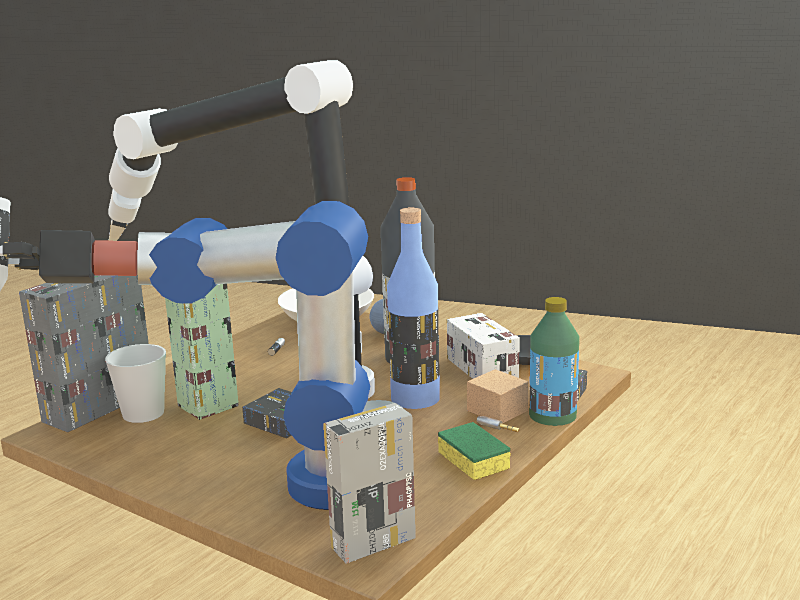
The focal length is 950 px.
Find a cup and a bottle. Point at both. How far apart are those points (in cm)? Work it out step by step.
Cup: at (139, 381), depth: about 139.4 cm
Bottle: at (413, 321), depth: about 139.4 cm
Offset in the image plane: about 41.3 cm
Depth offset = 139.4 - 139.4 = 0.0 cm
Straight-line distance = sqrt(offset in the image plane^2 + depth offset^2) = sqrt(41.3^2 + 0.0^2) = 41.3 cm
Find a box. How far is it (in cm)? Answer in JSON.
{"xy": [481, 346], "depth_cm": 148.9}
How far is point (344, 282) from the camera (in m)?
1.082
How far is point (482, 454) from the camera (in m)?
1.237
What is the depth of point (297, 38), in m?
4.145
